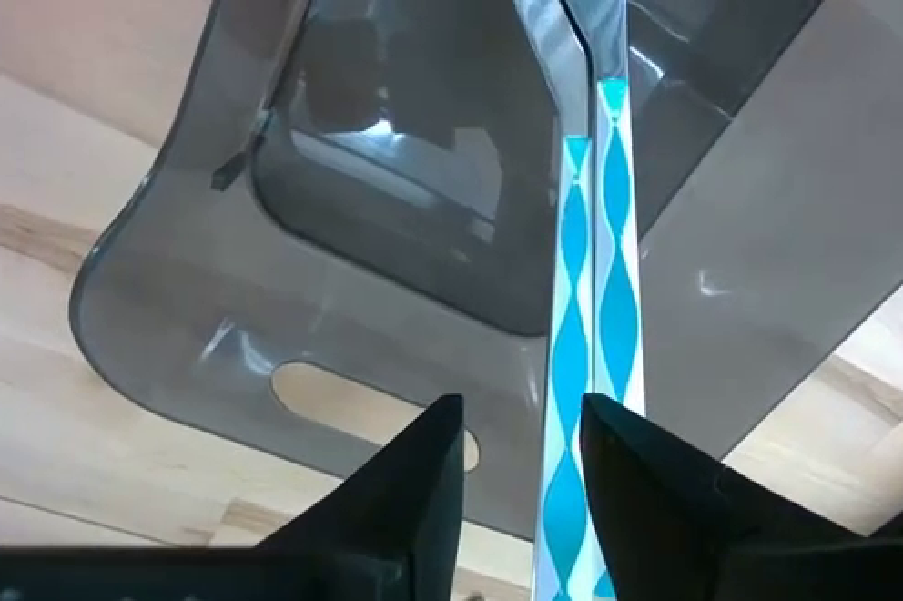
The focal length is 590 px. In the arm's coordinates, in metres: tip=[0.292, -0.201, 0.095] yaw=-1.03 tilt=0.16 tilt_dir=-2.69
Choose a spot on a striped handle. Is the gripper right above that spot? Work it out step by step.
Striped handle: pixel (561, 581)
Spot straight below the gripper: (513, 233)
Offset right in the picture ≈ 0.009 m
Offset up in the picture ≈ -0.047 m
Picture right, in the arm's axes = (cos(yaw), sin(yaw)) = (cos(-1.03), sin(-1.03)) = (0.515, -0.857)
Picture up, in the arm's axes = (-sin(yaw), cos(yaw)) = (0.857, 0.515)
Move = offset right × picture right + offset up × picture up = 0.009 × (0.515, -0.857) + (-0.047) × (0.857, 0.515) = (-0.036, -0.032) m
Target = tip + move = (0.292, -0.201) + (-0.036, -0.032) = (0.256, -0.233) m
Length of the move = √((-0.036)² + (-0.032)²) = 0.048 m
Lined up (within 0.02 m)? 0.048 ≥ 0.02, so no
